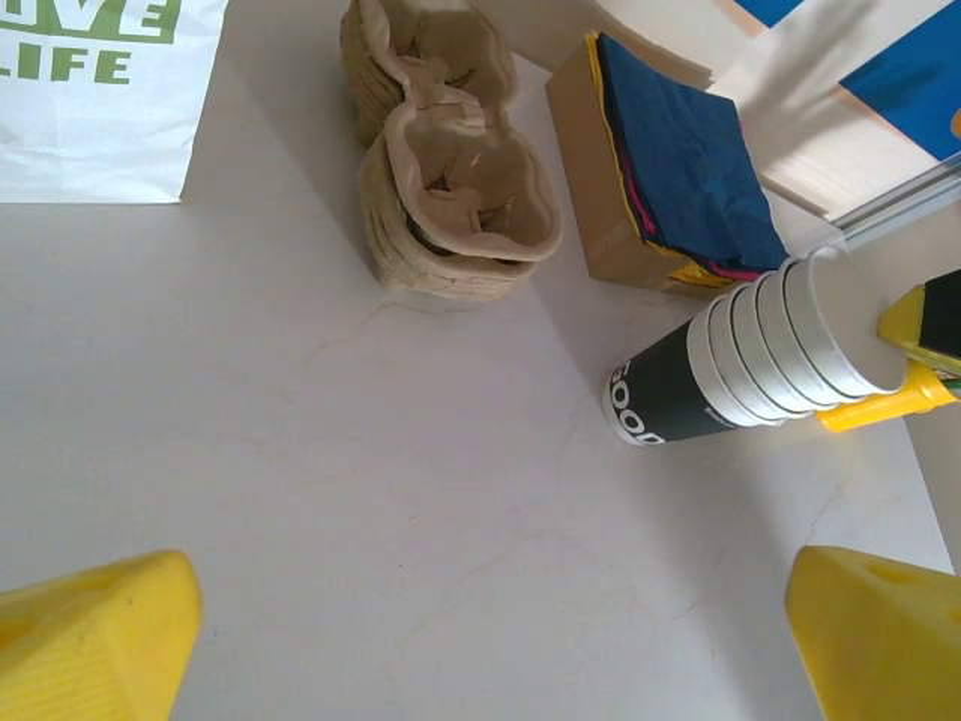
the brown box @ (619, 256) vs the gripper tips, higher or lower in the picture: Higher
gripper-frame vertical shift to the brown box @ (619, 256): 5.5 cm down
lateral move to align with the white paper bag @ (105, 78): 14.4 cm left
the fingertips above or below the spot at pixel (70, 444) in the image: Below
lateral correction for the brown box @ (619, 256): Right
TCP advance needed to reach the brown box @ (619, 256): 38.3 cm
